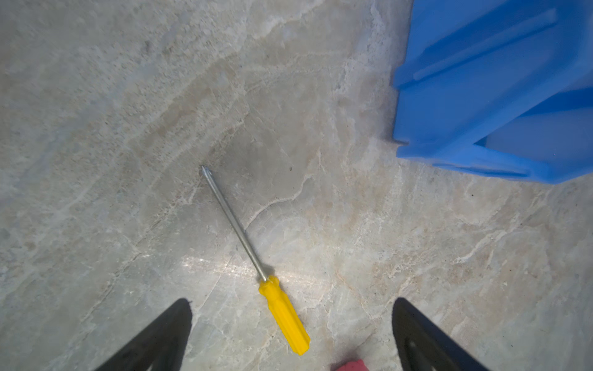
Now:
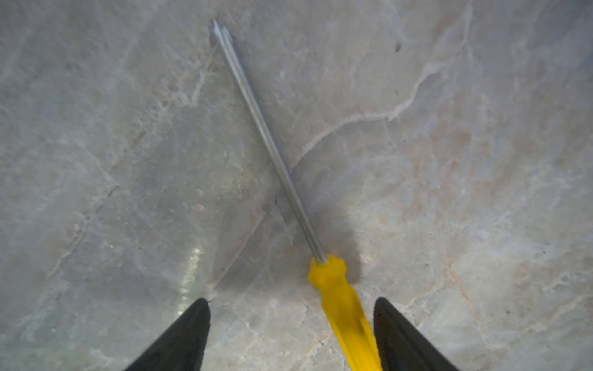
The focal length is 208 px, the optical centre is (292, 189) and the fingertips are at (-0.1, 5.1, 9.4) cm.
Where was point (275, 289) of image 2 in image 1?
[239, 303]
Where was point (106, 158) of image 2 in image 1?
[135, 237]
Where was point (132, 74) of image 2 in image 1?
[155, 192]
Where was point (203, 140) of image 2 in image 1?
[195, 221]
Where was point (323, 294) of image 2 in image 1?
[268, 300]
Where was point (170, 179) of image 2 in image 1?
[174, 244]
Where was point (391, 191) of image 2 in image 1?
[299, 235]
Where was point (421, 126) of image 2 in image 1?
[308, 201]
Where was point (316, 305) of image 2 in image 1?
[266, 309]
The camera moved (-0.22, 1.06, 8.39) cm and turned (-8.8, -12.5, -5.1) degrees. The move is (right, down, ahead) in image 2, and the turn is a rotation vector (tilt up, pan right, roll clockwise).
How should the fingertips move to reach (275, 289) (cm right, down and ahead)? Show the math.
Match in image 1: (239, 303)
Lens distortion: small, but non-square pixels can throw off triangulation
Estimated depth ≈ 10.5 cm
Right of the camera ≈ -0.9 cm
Down from the camera ≈ 4.7 cm
Offset = (right, down, depth) − fingertips = (-0.9, 4.7, 10.5) − (-0.1, 5.1, 9.4) = (-0.8, -0.4, 1.1) cm
Between the fingers? maybe
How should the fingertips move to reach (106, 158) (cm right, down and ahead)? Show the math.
Match in image 1: (135, 237)
Lens distortion: small
With the camera's turn undone = (135, 237) rotated by (8.8, 12.5, 5.1) degrees = (197, 190)
Shift in x = 197 − 106 = 91 px
Pixels from centre = 197 − 292 = -95 px
Depth = (focal length × move right − pixels from centre × move ahead) ÷ shift = (208 × (-0.22) − (-95) × 8.39) ÷ 91 = (-45.76 − (-797.05)) ÷ 91 = 751.29 ÷ 91 = 8.3 cm
Right of the camera = (x − centre x) × depth ÷ focal length = (106 − 292) × 8.3 ÷ 208 = -7.4 cm
Down from the camera = (y − centre y) × depth ÷ focal length = (158 − 189) × 8.3 ÷ 208 = -1.2 cm
Offset = (right, down, depth) − fingertips = (-7.4, -1.2, 8.3) − (-0.1, 5.1, 9.4) = (-7.3, -6.3, -1.1) cm
Between the fingers? no
